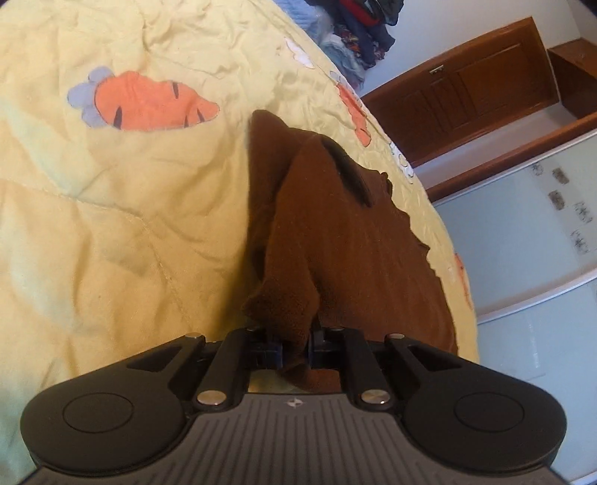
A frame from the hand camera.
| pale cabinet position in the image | [522, 243] |
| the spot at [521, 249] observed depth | 37.4 inches |
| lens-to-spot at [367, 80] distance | 77.8 inches |
